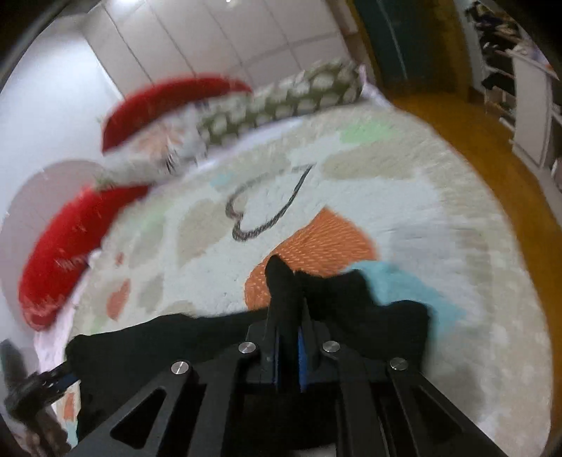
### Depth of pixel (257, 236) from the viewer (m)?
0.240

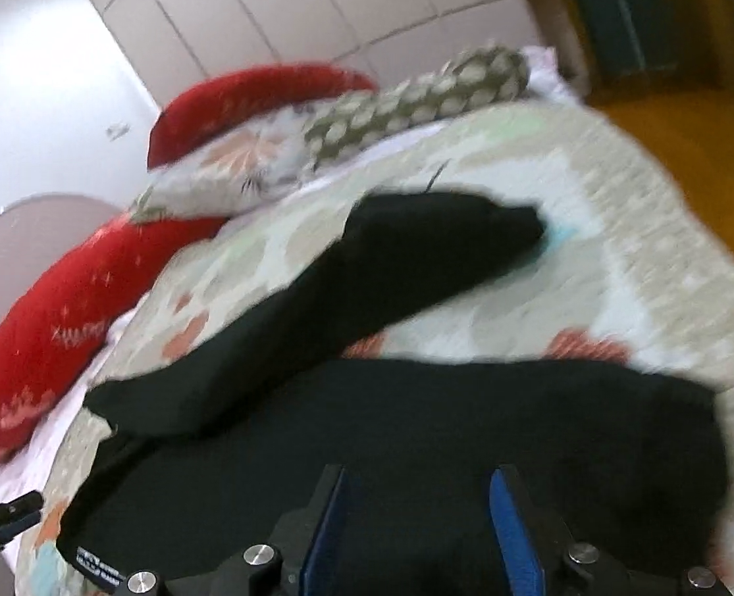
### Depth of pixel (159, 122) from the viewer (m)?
0.782

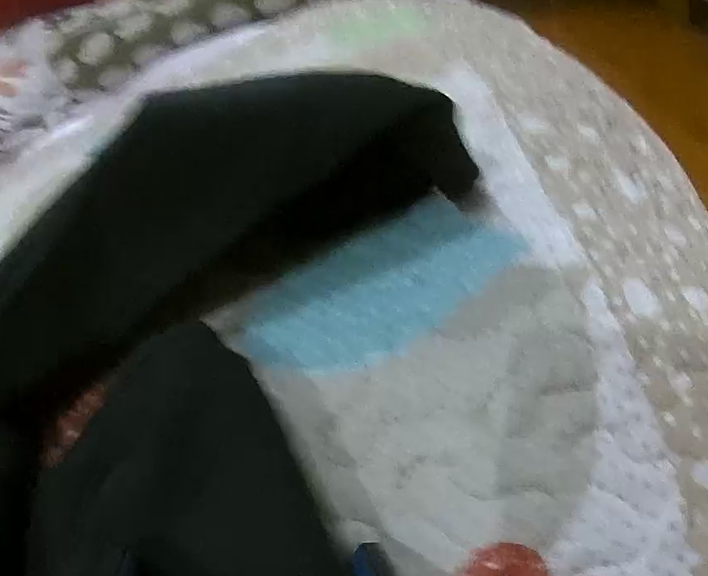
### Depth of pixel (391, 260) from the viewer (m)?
0.182

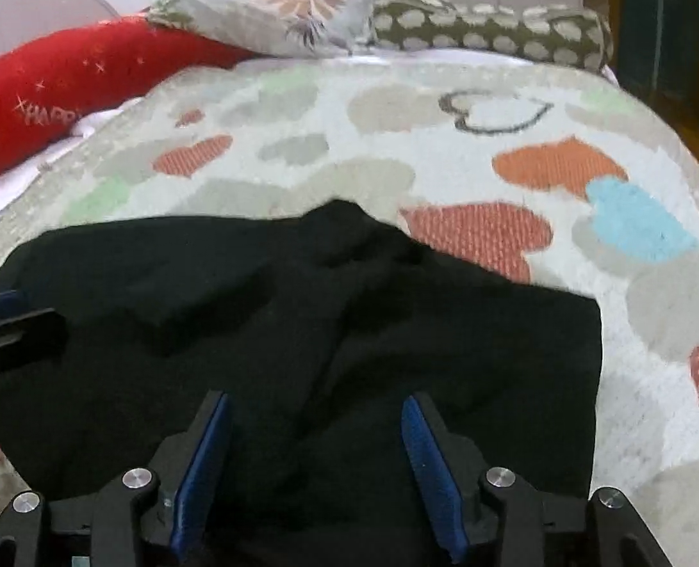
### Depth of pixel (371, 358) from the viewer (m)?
0.150

